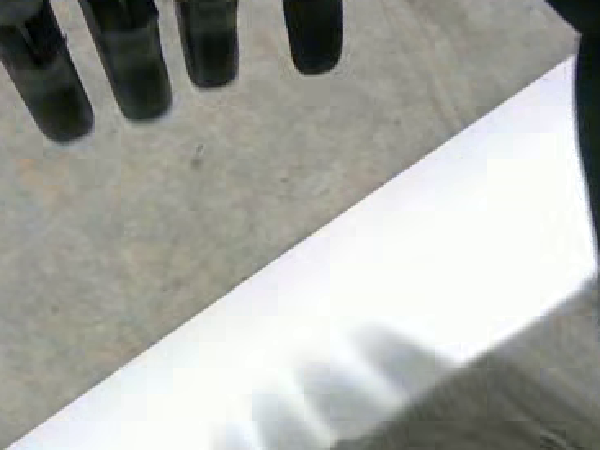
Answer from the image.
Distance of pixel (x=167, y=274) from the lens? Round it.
52 centimetres.
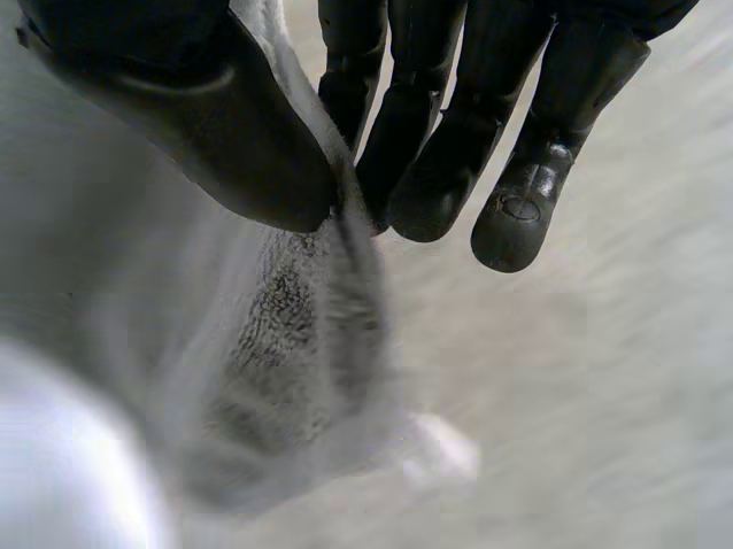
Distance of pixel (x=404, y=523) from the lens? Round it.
51 centimetres.
